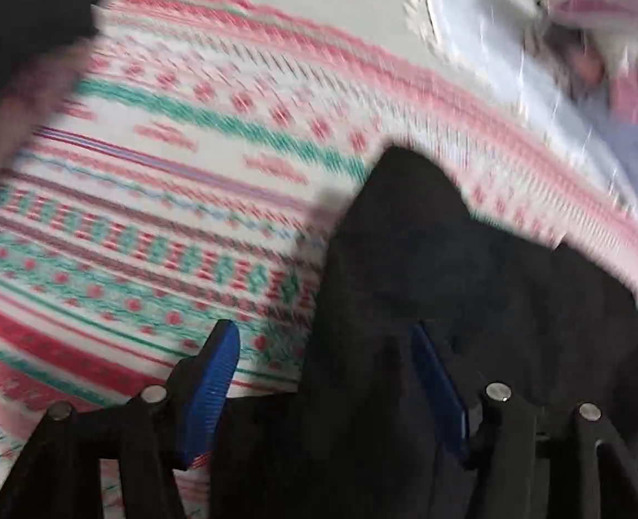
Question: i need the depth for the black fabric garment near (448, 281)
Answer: It's about 0.175m away.

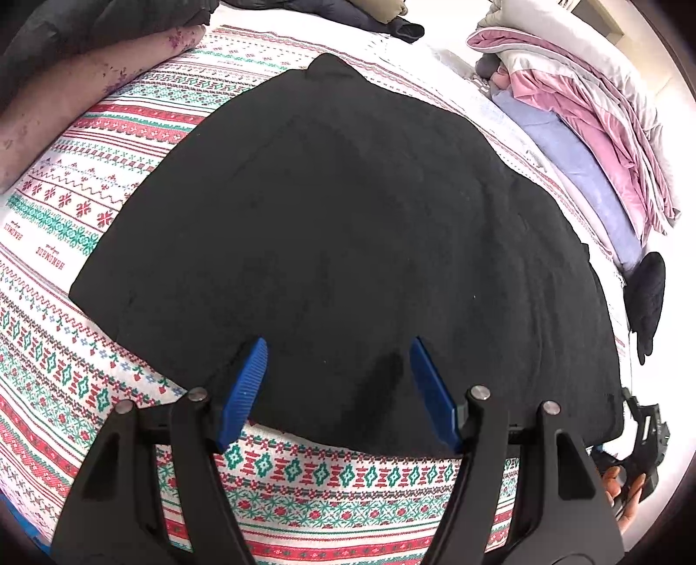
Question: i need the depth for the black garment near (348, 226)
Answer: It's about 0.168m away.

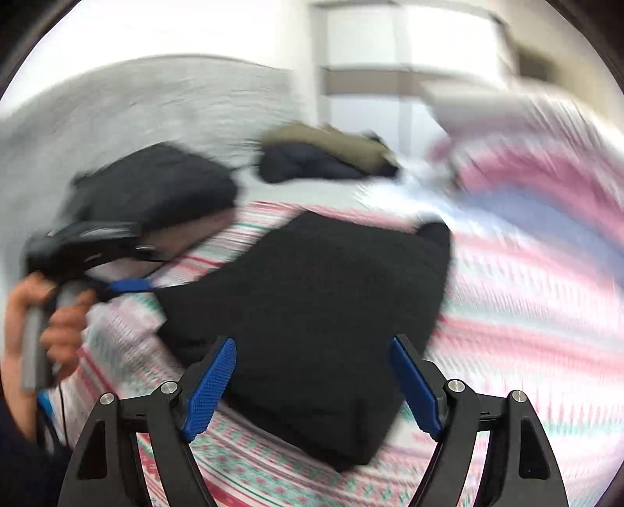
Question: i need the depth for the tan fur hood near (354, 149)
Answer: It's about 0.791m away.

